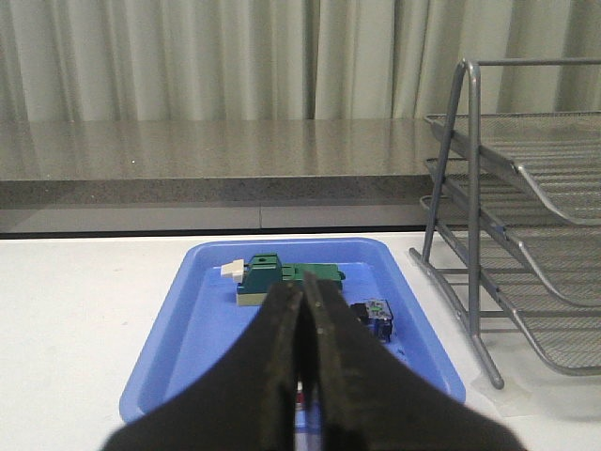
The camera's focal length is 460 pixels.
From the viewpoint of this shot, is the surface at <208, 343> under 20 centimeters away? Nope.
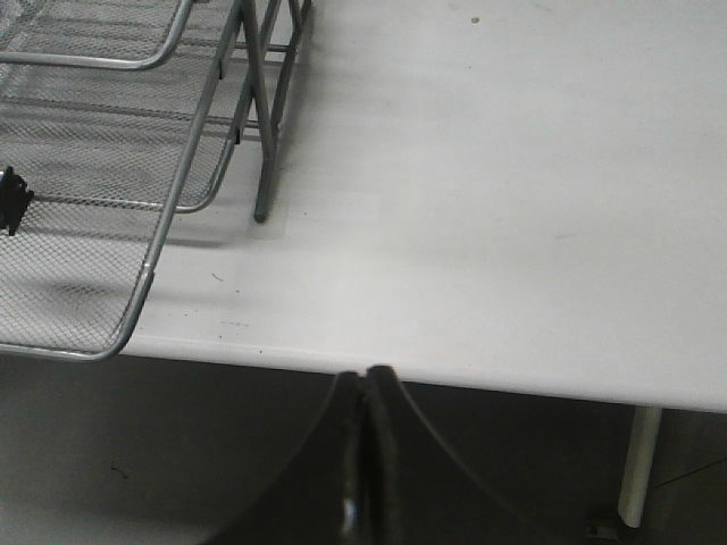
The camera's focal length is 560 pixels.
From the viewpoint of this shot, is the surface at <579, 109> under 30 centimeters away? Nope.
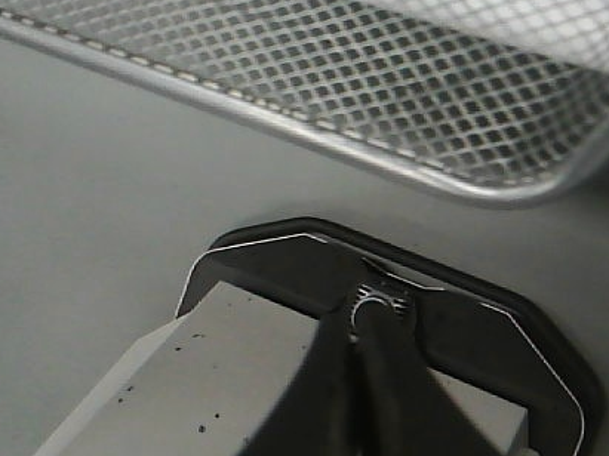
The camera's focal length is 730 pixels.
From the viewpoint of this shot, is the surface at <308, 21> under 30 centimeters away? Yep.
